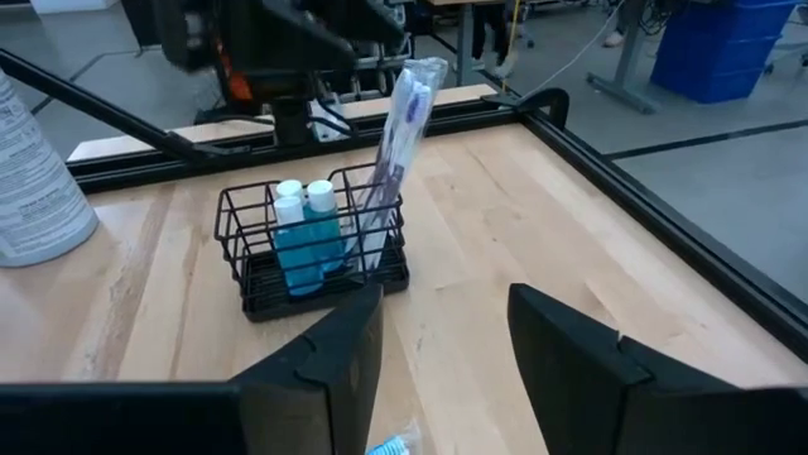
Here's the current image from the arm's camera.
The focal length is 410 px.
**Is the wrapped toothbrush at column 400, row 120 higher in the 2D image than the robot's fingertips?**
Yes.

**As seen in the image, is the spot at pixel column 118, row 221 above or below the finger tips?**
Above.

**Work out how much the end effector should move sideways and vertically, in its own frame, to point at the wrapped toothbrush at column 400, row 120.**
Left: 0.015 meters and up: 0.023 meters.

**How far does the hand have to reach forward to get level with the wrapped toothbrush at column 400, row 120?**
0.234 meters.

